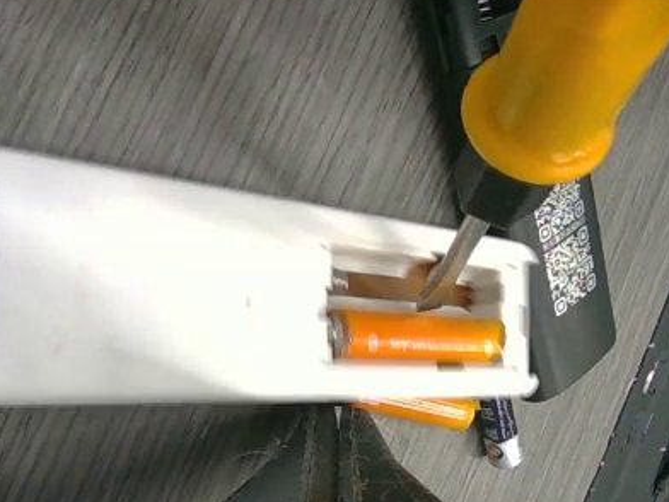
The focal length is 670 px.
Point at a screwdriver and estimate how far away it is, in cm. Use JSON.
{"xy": [543, 105], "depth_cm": 7.2}
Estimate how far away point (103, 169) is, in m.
0.097
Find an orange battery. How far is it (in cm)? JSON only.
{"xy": [360, 335], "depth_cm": 12.1}
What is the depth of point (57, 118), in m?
0.109
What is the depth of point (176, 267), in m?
0.104
